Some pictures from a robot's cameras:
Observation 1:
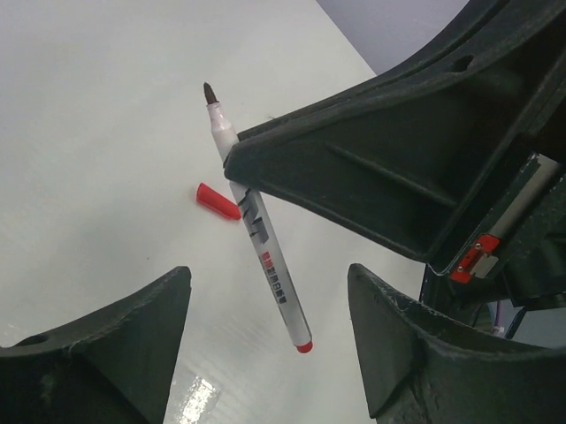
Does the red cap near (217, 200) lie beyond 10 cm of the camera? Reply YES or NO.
YES
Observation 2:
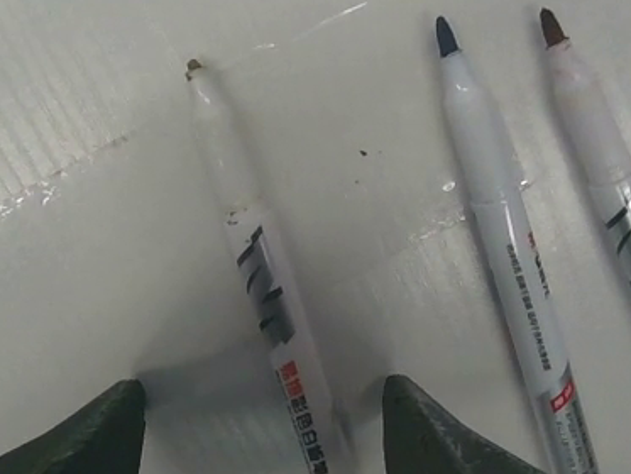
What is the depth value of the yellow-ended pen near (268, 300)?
approximately 13.6 cm
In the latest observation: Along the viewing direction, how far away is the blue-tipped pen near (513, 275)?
approximately 13.6 cm
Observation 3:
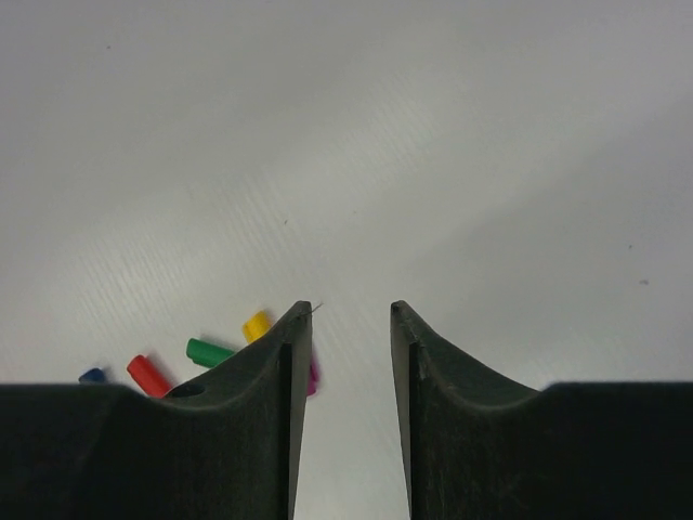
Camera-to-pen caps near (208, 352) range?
approximately 24.0 cm
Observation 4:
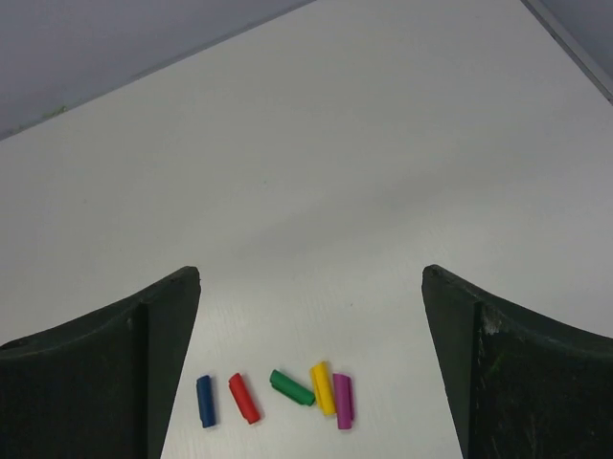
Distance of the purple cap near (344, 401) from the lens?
approximately 29.7 cm
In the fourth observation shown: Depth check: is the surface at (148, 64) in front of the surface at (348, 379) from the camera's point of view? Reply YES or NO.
NO
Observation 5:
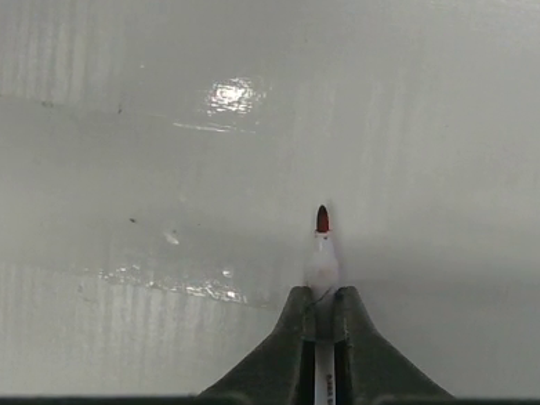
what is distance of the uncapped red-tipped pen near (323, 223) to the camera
approximately 14.5 cm
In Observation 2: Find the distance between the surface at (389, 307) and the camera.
approximately 14.4 cm
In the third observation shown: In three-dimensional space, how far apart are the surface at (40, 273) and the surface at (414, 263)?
approximately 23.1 cm
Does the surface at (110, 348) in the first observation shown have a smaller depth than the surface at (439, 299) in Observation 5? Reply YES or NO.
YES
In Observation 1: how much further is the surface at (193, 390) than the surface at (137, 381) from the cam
approximately 12.6 cm
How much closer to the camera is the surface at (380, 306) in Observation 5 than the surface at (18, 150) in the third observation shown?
12.3 cm
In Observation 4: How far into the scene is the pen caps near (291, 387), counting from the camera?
approximately 31.0 cm
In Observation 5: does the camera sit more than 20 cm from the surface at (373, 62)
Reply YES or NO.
NO
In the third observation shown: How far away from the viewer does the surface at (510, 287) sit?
approximately 23.4 cm
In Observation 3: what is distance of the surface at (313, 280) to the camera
approximately 24.5 cm
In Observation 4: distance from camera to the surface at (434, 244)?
approximately 33.7 cm
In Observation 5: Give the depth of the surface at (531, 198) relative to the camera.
approximately 13.4 cm
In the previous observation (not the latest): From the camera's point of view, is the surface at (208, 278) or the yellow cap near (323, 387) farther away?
the surface at (208, 278)
